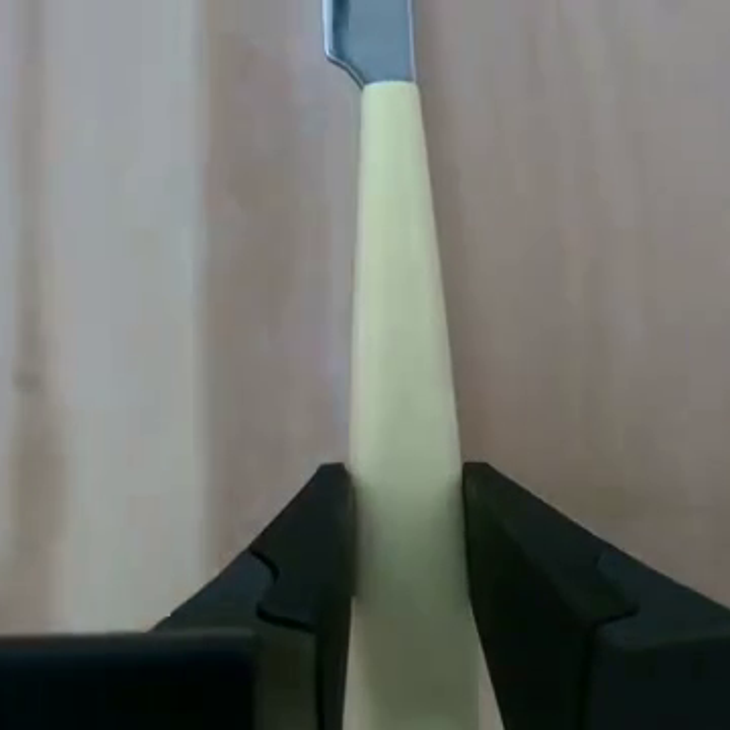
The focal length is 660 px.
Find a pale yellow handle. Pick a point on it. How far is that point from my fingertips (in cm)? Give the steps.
Where the fingertips would meet: at (399, 487), depth ≈ 11.0 cm
Pale yellow handle: at (416, 645), depth ≈ 10.1 cm
Ahead = object depth − fingertip depth = 10.1 − 11.0 = -0.9 cm
Right of the fingertips ≈ 0.2 cm
Down from the fingertips ≈ 2.3 cm
Straight-line distance = √(ahead² + right² + down²) = √((-0.9)² + 0.2² + 2.3²) = 2.5 cm
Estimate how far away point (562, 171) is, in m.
0.121
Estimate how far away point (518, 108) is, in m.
0.124
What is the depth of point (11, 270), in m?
0.155
